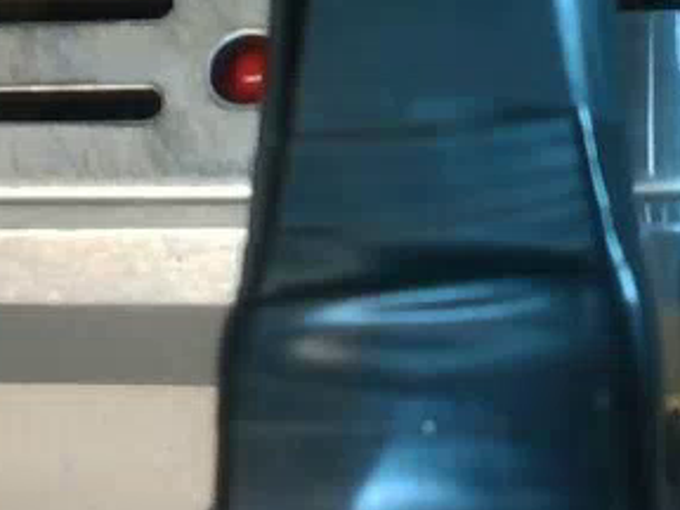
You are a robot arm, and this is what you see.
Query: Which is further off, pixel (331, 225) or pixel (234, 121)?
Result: pixel (234, 121)
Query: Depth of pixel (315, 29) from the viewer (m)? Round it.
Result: 0.09
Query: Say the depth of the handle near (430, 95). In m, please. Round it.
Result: 0.09
